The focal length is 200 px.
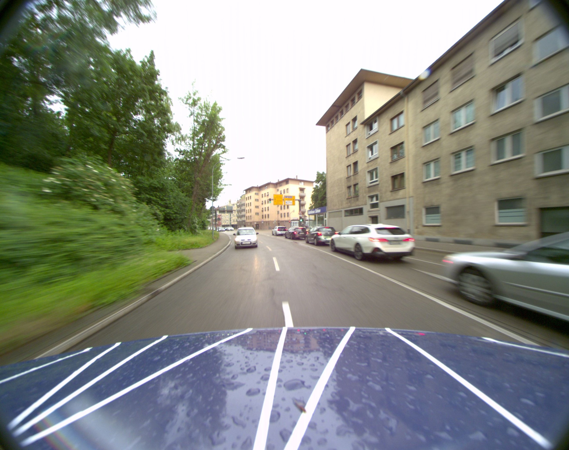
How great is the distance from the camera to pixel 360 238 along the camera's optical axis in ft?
26.9

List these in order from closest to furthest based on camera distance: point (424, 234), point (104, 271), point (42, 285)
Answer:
point (42, 285), point (104, 271), point (424, 234)

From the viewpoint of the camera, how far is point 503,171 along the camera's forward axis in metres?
10.9

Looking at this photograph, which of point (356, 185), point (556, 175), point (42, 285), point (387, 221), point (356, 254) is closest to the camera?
point (42, 285)

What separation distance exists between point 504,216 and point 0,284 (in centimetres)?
1852

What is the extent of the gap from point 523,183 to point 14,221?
1859 centimetres

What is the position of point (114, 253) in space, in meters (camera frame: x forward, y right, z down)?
(5.80, -4.95, 0.76)

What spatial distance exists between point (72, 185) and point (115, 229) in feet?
18.1

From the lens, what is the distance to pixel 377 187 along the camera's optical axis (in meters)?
21.1

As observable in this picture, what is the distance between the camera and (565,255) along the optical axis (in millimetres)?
2621

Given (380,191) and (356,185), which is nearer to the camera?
(380,191)

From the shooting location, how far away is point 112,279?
15.0 feet

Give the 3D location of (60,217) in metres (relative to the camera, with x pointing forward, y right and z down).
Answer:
(5.38, -6.05, -0.26)

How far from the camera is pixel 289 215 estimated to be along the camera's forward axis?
70.5 m

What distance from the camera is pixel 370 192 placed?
22.3 m

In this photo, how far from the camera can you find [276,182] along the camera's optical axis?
76419 mm

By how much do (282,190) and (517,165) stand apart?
217 feet

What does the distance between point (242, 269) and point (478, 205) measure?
1441 centimetres

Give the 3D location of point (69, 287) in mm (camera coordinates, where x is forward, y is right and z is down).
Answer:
(4175, -4525, 1257)

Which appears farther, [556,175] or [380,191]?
[380,191]

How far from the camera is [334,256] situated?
33.2 ft

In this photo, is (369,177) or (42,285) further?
(369,177)

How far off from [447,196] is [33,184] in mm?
22866
